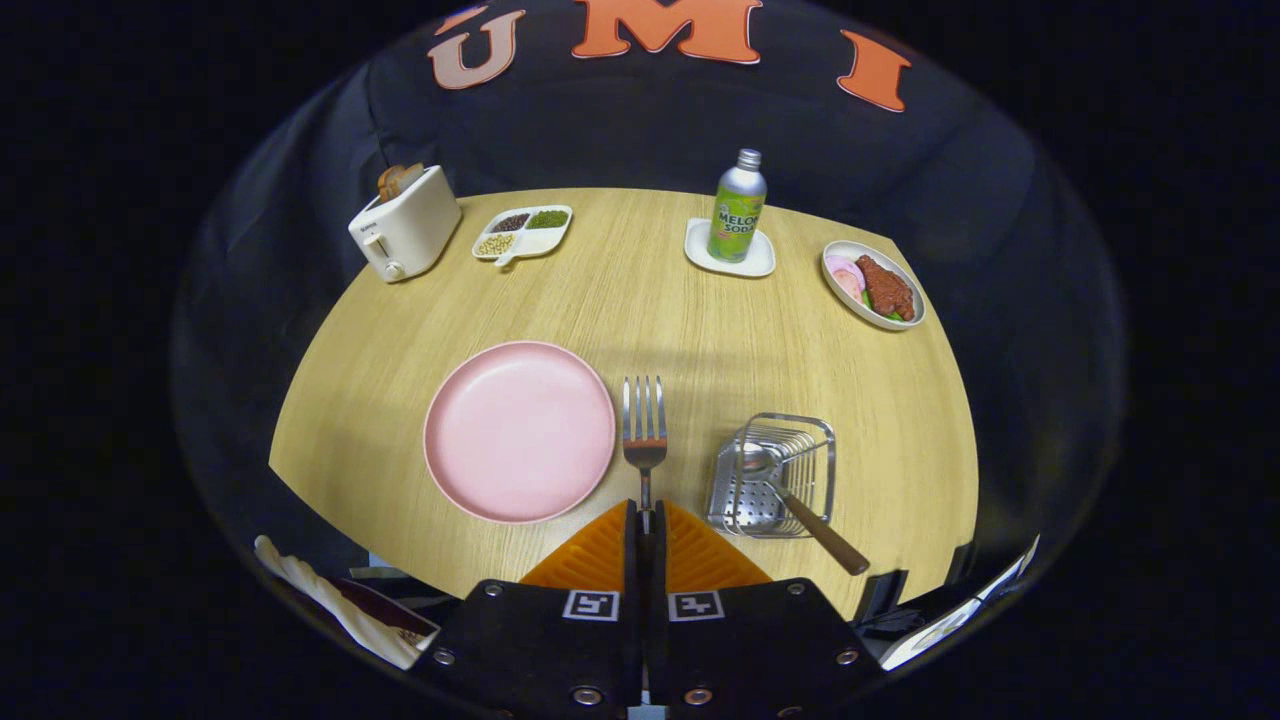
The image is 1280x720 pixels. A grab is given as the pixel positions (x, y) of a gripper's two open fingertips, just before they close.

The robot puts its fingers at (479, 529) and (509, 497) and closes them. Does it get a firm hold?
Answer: No

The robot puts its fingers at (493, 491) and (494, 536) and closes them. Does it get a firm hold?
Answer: Yes

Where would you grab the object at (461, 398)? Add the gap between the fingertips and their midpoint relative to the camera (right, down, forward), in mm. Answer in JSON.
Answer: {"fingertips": [[558, 399], [603, 369]], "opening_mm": 57, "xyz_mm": [-66, 12, 321]}

